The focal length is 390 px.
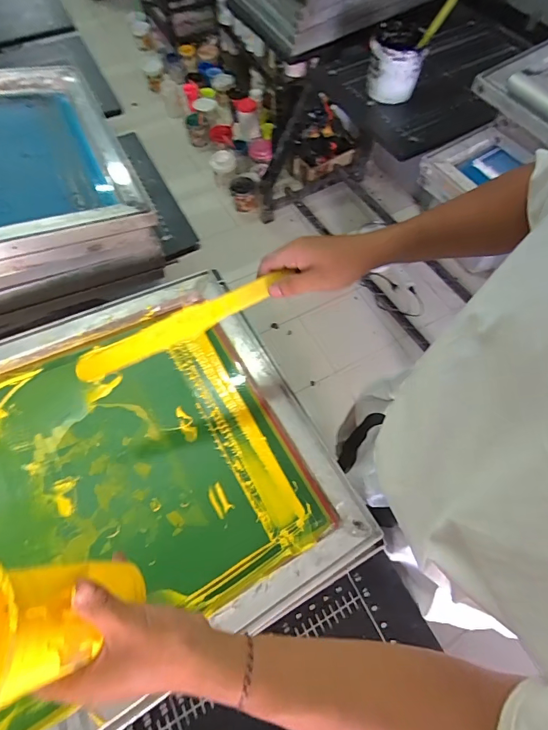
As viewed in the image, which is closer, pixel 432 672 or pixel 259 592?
pixel 432 672

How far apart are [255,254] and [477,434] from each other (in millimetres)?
1620

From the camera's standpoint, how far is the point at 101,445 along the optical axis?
1.673 ft

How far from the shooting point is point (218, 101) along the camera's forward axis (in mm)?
1986

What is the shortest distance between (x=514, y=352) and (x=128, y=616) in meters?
0.342

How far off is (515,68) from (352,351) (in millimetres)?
980

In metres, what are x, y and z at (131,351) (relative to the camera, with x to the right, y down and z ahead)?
(-0.153, -0.015, 0.421)

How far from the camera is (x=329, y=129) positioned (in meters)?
1.648

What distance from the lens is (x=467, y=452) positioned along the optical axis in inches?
13.04

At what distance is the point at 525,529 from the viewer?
263 mm

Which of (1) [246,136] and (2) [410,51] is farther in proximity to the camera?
(1) [246,136]

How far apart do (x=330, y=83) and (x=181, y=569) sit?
1.083 meters

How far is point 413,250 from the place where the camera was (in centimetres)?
42.9

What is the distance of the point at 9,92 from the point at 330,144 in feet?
4.254

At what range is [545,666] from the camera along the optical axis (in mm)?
251

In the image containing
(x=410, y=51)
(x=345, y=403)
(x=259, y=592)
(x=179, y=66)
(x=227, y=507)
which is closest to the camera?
(x=259, y=592)

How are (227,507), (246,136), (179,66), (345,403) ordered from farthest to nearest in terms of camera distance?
(179,66) → (246,136) → (345,403) → (227,507)

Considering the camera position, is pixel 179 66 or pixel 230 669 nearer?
pixel 230 669

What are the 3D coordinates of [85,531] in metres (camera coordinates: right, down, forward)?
(-0.216, 0.192, 0.462)

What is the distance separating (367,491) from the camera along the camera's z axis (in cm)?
51.1

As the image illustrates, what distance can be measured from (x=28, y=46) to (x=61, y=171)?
2.610ft

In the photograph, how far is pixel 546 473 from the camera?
247 mm

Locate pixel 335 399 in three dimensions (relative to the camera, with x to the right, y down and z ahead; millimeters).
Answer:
(234, 125, 1469)
